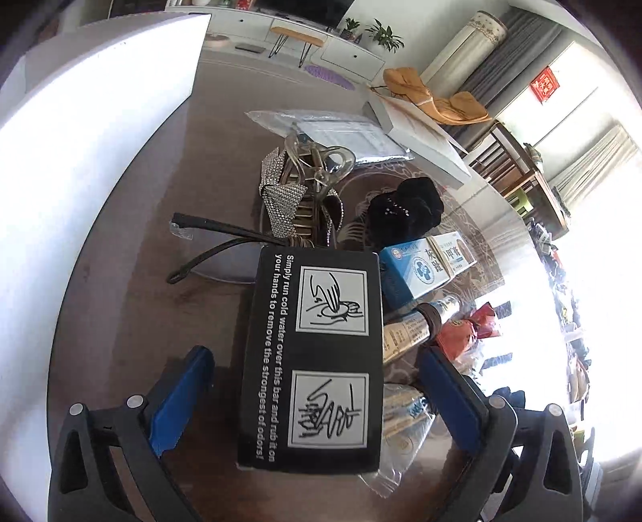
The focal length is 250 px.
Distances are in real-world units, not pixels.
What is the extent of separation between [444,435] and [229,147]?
11.90 inches

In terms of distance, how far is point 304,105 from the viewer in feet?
0.869

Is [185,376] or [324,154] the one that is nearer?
[185,376]

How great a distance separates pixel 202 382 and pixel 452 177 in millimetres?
473

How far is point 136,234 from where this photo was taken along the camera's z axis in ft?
0.398

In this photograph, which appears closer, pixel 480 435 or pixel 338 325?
pixel 480 435

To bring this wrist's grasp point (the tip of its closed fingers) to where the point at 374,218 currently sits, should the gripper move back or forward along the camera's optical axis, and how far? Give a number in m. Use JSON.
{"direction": "forward", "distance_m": 0.044}

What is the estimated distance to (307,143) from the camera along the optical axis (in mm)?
149

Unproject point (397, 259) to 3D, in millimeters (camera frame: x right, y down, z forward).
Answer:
(57, -13, 164)

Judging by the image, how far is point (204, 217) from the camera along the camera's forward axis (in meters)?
0.146

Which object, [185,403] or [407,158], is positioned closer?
[185,403]

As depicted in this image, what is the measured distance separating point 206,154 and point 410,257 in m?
0.179

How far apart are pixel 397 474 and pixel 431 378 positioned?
9.9 cm

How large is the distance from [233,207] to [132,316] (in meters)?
0.097

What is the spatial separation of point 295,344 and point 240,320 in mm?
52

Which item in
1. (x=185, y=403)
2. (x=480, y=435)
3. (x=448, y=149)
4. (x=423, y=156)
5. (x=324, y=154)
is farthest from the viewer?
(x=448, y=149)

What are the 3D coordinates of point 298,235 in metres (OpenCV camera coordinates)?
(-0.010, -0.026, 0.145)

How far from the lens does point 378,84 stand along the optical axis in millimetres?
1987

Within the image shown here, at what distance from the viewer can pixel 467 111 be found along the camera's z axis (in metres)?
1.451

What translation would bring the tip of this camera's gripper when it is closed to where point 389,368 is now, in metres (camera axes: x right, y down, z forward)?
(0.052, 0.027, 0.027)

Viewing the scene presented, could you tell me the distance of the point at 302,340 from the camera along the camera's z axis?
0.304 feet

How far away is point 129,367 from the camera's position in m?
0.094

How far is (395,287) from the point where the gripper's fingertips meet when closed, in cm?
7.0

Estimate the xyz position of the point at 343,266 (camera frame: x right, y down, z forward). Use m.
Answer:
(0.013, -0.005, 0.109)

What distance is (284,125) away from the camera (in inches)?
8.81

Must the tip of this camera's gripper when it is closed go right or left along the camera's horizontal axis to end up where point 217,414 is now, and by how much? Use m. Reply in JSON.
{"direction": "left", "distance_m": 0.049}

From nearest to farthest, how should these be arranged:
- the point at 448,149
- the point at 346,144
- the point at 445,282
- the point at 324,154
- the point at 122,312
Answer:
the point at 122,312, the point at 324,154, the point at 445,282, the point at 346,144, the point at 448,149
